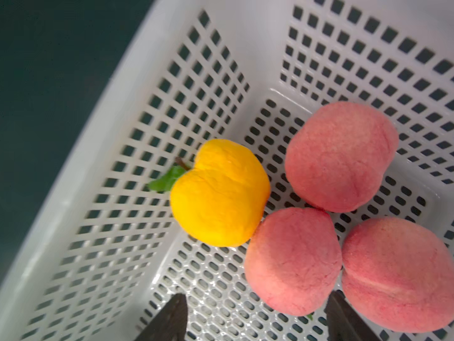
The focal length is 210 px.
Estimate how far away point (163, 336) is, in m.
0.072
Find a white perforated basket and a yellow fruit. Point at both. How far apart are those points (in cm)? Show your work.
White perforated basket: pixel (81, 210), depth ≈ 12.0 cm
Yellow fruit: pixel (219, 193), depth ≈ 13.5 cm
Offset across the image ≈ 7.7 cm
Depth offset = 13.5 − 12.0 = 1.5 cm
Straight-line distance = √(offset across the image² + depth offset²) = √(7.7² + 1.5²) = 7.8 cm
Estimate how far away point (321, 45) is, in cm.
14.5
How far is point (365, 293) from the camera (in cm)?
14.2
